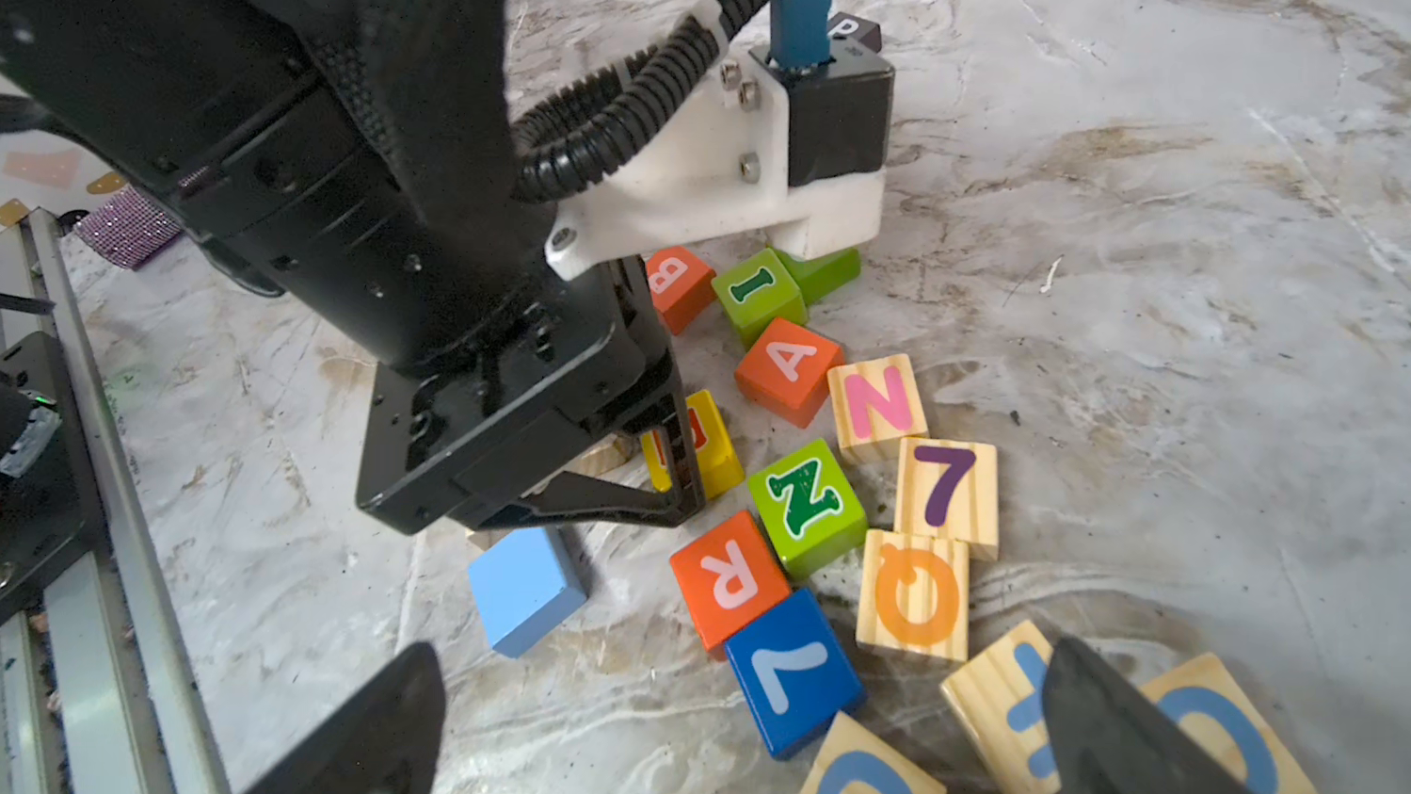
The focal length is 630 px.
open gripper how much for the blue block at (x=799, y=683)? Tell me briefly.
The blue block at (x=799, y=683): about 2.9 cm.
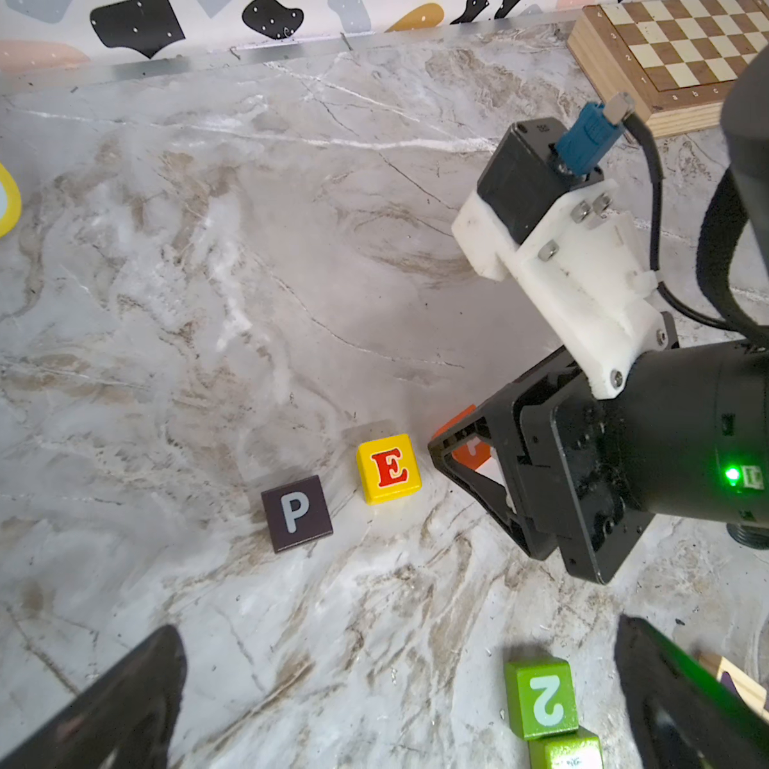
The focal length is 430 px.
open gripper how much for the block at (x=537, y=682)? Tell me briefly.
The block at (x=537, y=682): about 3.3 cm.
